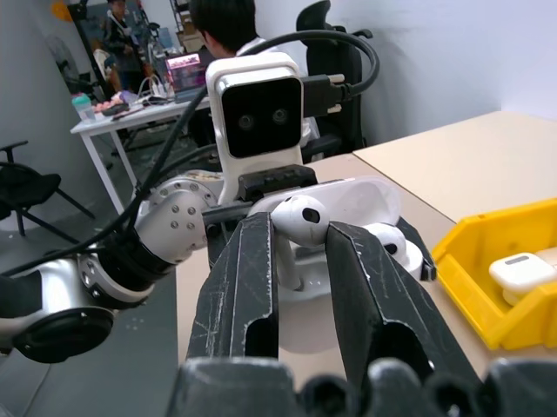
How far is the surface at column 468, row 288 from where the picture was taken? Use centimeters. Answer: 32.5 cm.
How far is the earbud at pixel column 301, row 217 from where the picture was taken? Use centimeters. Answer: 10.2 cm.
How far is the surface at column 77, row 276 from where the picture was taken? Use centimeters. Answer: 27.1 cm.
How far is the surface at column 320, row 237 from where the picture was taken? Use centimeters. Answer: 10.4 cm.
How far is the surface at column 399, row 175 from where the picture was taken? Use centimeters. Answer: 65.1 cm.
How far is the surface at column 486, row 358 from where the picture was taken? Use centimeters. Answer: 29.1 cm.
